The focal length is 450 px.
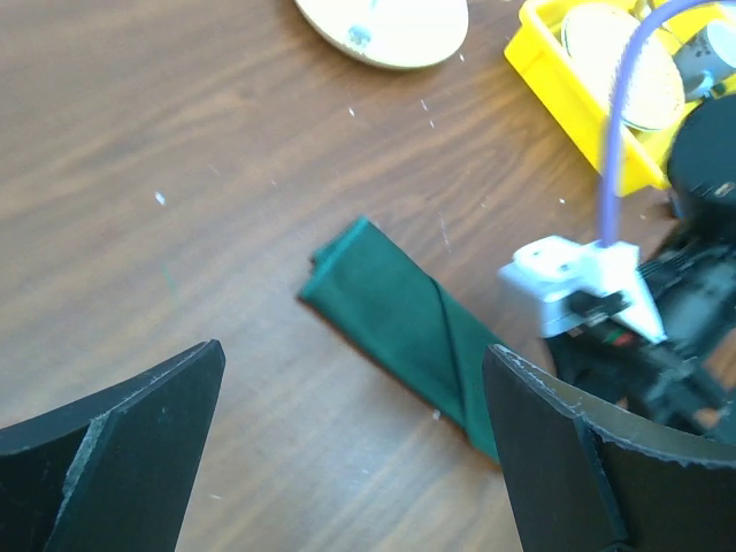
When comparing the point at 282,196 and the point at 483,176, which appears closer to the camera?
the point at 282,196

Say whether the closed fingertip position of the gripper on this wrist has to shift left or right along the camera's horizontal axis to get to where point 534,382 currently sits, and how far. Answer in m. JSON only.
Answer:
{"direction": "right", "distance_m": 0.047}

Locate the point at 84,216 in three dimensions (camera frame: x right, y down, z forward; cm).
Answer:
(-20.6, -4.5, 31.4)

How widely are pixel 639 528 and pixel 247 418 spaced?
0.945 ft

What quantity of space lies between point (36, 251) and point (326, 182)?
0.712 feet

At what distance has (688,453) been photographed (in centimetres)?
6.5

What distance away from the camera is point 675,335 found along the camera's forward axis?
9.61 inches

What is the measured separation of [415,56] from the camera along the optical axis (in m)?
0.446

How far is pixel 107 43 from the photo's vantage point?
0.358 m

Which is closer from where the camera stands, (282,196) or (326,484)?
(326,484)

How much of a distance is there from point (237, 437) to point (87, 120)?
0.261 meters

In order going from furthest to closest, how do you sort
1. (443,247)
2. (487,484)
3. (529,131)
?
(529,131), (443,247), (487,484)

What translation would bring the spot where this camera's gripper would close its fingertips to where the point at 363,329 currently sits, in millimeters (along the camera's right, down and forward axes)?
(-1, 14, 201)

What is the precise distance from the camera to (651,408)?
23.2 centimetres

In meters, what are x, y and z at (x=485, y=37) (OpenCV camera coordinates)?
(0.130, -0.285, 0.523)

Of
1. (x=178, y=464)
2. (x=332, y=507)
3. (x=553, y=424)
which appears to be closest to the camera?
(x=553, y=424)

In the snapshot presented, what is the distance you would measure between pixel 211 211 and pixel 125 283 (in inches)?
3.21

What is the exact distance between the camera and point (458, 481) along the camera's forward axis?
0.354m

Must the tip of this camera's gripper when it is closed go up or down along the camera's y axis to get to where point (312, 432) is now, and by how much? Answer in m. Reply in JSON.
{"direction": "down", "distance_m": 0.087}

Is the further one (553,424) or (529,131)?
(529,131)

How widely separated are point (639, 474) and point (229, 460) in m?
0.291

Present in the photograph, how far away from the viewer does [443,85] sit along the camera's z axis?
47.5 centimetres

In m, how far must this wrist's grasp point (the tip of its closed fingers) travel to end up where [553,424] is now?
0.073

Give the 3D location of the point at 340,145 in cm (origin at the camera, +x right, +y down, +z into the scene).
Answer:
(-3.1, -12.2, 40.8)

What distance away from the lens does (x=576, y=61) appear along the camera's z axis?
1.633 ft

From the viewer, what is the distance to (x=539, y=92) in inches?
20.21

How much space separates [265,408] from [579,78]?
44.2 centimetres
